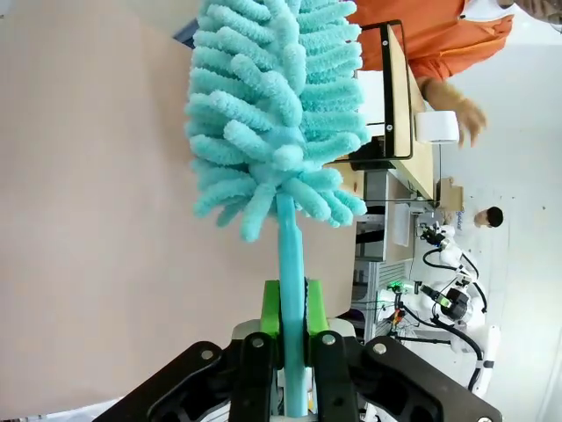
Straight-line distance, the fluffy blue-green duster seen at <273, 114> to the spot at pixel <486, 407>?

Around 4.8 inches

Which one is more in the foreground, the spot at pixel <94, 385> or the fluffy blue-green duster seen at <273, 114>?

The fluffy blue-green duster seen at <273, 114>

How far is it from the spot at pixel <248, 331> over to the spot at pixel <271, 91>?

Around 3.5 inches

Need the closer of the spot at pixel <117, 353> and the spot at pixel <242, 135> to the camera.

The spot at pixel <242, 135>

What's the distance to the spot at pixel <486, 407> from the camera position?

Around 2.6 inches

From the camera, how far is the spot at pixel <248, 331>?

Around 4.5 inches

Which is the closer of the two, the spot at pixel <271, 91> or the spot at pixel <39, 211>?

The spot at pixel <271, 91>

